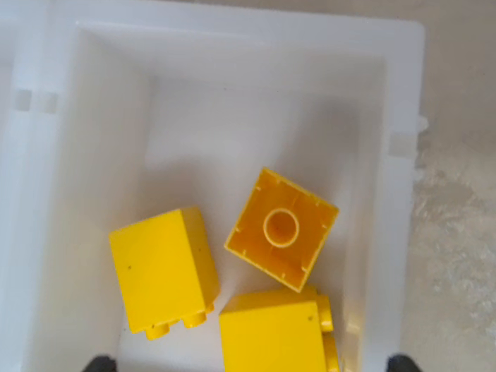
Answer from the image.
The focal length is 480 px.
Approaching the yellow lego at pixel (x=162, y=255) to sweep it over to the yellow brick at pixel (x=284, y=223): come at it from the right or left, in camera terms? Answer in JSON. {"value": "left"}
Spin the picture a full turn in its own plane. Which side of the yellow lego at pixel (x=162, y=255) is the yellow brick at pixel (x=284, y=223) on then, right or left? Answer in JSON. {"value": "right"}
